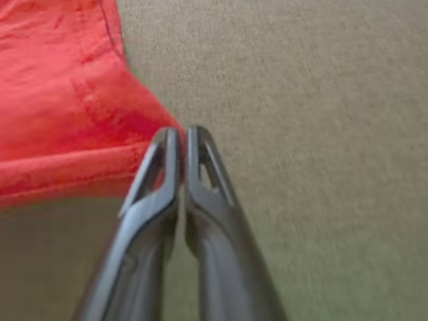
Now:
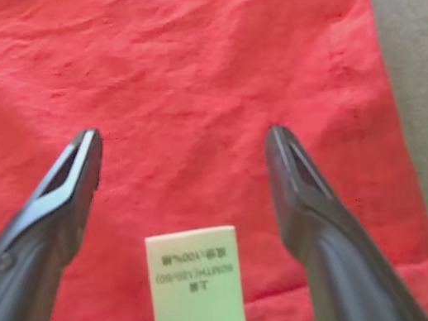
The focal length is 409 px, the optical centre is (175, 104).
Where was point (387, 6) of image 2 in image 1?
[279, 70]
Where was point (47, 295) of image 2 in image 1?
on the gripper
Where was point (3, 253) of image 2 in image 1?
on the gripper
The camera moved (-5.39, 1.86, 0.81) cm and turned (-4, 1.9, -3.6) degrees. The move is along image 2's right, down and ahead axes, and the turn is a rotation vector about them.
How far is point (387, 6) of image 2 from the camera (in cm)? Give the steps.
In image 1: (279, 70)
Lens distortion: small
Without the rotation = (279, 70) rotated by (4, -1.9, 3.6) degrees = (268, 48)
Disparity in x = 268 - 387 = -119 px
Pixels from centre = 268 - 175 = 93 px
Depth = (focal length · move right - pixels from centre · move ahead) / disparity = (409 · (-5.39) - 93 · 0.81) / (-119) = (-2204.51 - 75.33) / (-119) = -2279.84 / (-119) = 19.2 cm
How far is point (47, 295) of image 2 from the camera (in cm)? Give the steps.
In image 1: it moves with the camera, so can't triangulate
Depth ≈ 7.1 cm
